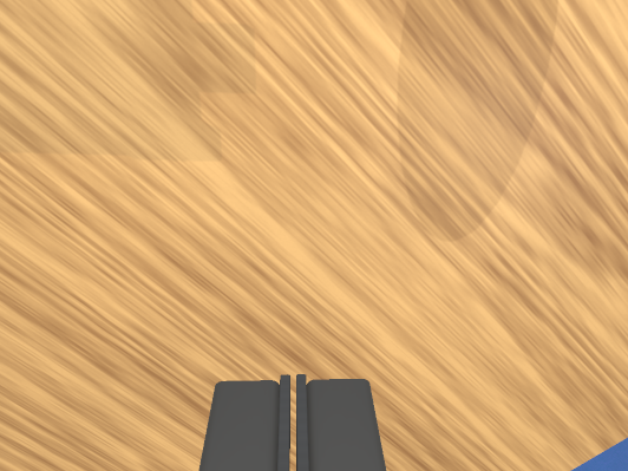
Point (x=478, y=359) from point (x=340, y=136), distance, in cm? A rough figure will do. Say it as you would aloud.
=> Ten centimetres.
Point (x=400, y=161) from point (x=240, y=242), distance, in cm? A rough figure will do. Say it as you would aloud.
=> Six centimetres.
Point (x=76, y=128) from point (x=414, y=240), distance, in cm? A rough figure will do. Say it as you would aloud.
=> Eleven centimetres.
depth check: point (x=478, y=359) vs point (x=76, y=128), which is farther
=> Point (x=478, y=359).
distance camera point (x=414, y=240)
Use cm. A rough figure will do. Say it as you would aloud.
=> Seventeen centimetres.
